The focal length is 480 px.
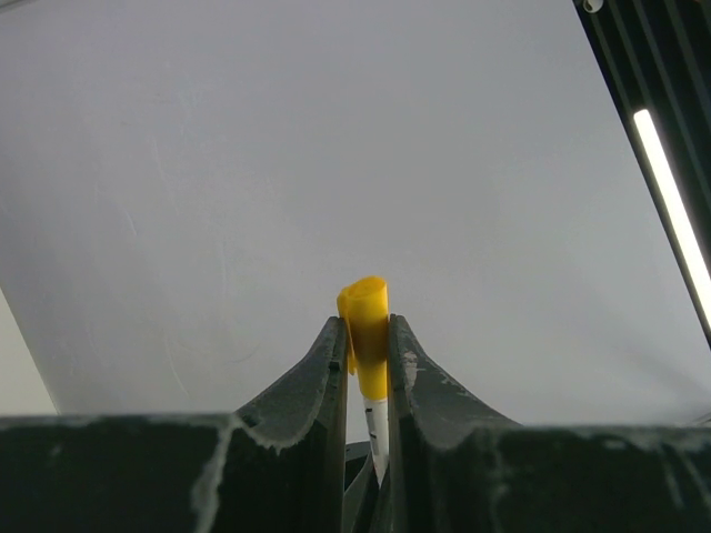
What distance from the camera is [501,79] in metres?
0.742

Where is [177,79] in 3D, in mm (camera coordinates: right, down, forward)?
(-266, -280, 725)

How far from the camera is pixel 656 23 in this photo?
203.7 cm

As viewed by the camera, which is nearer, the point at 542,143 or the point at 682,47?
the point at 542,143

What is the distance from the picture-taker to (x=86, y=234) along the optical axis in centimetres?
72.5

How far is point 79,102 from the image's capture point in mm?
721

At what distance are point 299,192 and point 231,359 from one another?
0.274 metres

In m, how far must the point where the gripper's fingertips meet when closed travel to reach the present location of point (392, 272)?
0.597

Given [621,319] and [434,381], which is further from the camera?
[621,319]

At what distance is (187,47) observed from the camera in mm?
725

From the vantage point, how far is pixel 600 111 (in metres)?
0.749

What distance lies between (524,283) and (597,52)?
2.245m

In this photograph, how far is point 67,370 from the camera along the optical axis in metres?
0.727

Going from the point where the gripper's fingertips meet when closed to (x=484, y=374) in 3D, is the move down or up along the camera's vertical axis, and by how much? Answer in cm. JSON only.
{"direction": "down", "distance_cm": 15.3}

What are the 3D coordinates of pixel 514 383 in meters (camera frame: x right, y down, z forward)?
(0.255, 0.187, 0.755)

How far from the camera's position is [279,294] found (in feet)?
2.422

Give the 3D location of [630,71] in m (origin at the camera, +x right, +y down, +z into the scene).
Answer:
(1.344, -0.953, 2.277)

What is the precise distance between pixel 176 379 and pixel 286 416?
0.723 metres

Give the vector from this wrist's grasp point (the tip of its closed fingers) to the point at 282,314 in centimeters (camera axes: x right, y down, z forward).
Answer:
(-11.4, 5.5, 59.0)

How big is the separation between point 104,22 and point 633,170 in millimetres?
845

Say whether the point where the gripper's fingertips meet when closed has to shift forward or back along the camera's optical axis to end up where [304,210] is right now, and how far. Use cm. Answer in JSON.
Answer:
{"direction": "forward", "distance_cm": 58.7}

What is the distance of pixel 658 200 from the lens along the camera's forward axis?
8.004 ft

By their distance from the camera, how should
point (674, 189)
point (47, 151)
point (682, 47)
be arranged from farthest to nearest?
point (674, 189), point (682, 47), point (47, 151)

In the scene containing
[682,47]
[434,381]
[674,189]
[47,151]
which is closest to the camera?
[434,381]

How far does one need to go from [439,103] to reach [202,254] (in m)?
0.430

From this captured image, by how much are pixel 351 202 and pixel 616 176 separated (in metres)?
0.427
